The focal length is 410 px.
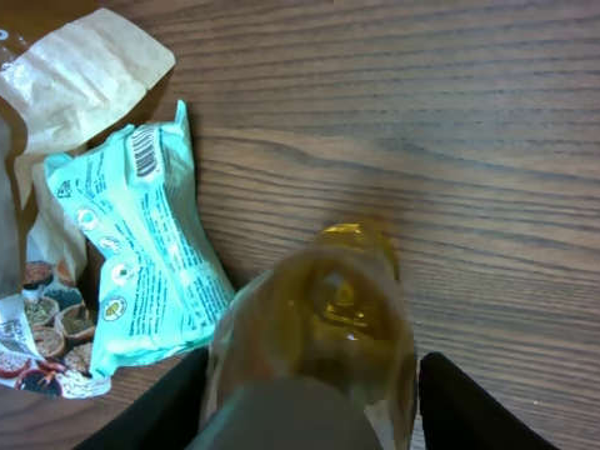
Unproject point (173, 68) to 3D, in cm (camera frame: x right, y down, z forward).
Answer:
(-6.7, -8.4, 22.0)

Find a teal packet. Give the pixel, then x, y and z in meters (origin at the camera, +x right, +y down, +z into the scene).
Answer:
(140, 261), at (-0.079, 0.018, 0.209)

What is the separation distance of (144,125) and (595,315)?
0.769ft

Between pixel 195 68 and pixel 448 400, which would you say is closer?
pixel 448 400

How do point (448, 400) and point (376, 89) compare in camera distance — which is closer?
point (448, 400)

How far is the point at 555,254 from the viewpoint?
0.178m

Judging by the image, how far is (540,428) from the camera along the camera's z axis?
183mm

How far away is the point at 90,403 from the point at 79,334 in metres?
0.064

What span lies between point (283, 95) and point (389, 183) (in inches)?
2.74

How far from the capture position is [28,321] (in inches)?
7.65

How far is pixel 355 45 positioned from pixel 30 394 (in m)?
0.276

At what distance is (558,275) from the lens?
0.583 ft

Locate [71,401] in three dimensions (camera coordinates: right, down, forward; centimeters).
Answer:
(-13.5, 10.5, 25.0)

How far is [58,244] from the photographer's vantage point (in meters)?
0.219

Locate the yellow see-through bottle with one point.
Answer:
[335, 311]

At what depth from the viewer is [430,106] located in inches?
7.39

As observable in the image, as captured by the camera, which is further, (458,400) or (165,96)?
(165,96)

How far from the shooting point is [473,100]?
0.183 metres

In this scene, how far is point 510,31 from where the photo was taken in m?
0.177
